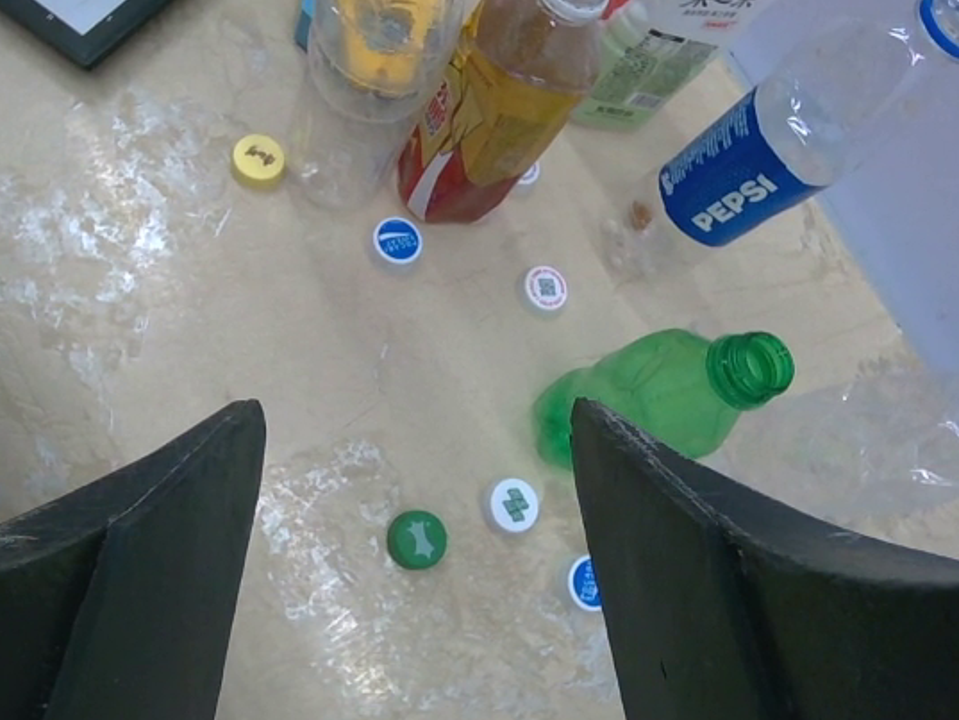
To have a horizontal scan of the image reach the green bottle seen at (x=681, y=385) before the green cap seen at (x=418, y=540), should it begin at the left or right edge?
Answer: Right.
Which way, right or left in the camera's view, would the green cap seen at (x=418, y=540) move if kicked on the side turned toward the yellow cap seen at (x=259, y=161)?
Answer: Right.
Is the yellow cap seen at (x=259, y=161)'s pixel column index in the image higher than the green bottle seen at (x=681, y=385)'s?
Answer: No.
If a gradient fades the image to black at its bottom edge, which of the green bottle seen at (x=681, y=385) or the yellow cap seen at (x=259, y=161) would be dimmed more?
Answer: The green bottle.
